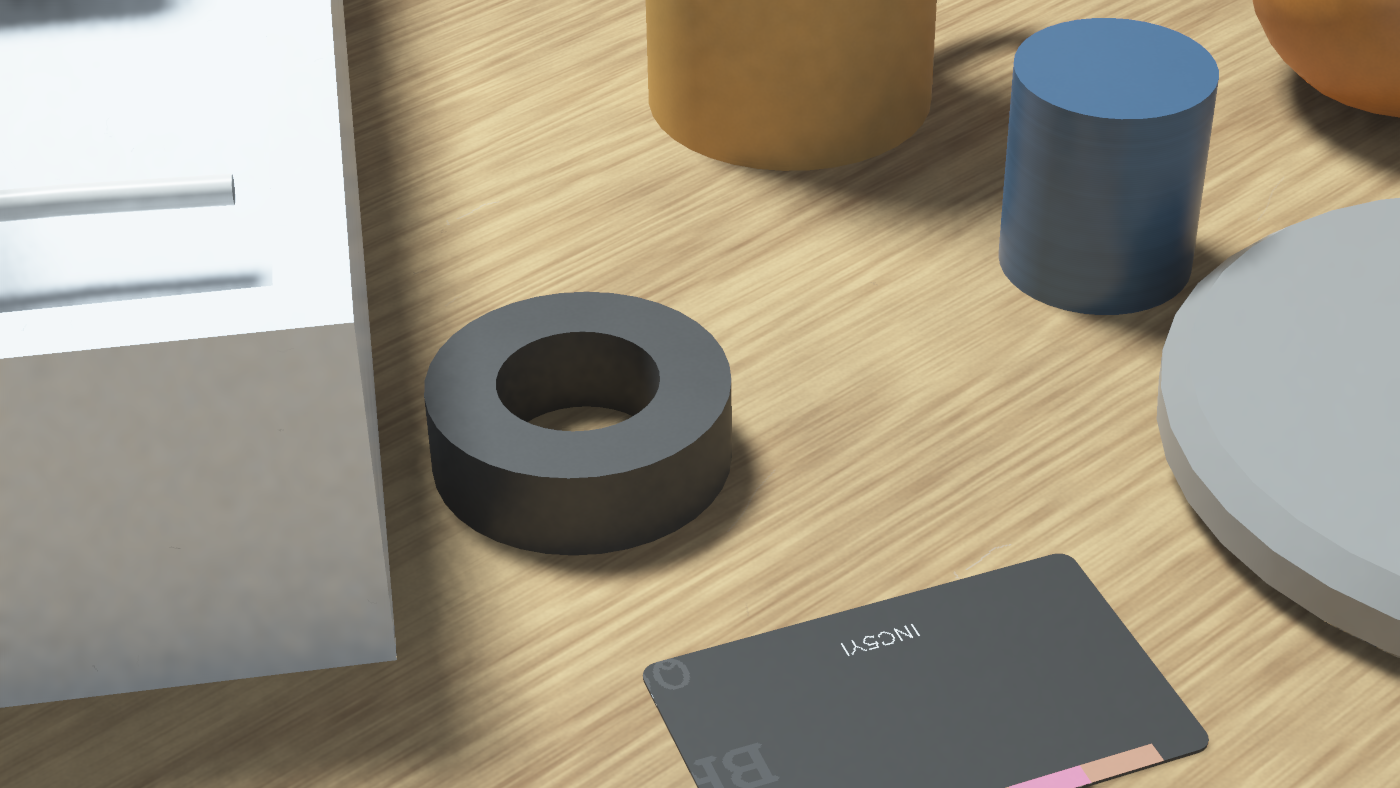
Question: What's the distance from my viewpoint to pixel 235,437?
[1] 38.2 cm
[2] 19.2 cm
[3] 9.7 cm
Answer: [1]

Question: What's the distance from my viewpoint to pixel 170,286?
[1] 25.2 cm
[2] 12.5 cm
[3] 50.7 cm
[4] 101.9 cm
Answer: [3]

Question: What's the distance from my viewpoint to the cylinder at 1105,164?
[1] 23.6 cm
[2] 11.7 cm
[3] 47.6 cm
Answer: [3]

Question: What's the distance from my viewpoint to the card at 932,693?
[1] 21.3 cm
[2] 40.8 cm
[3] 78.4 cm
Answer: [2]

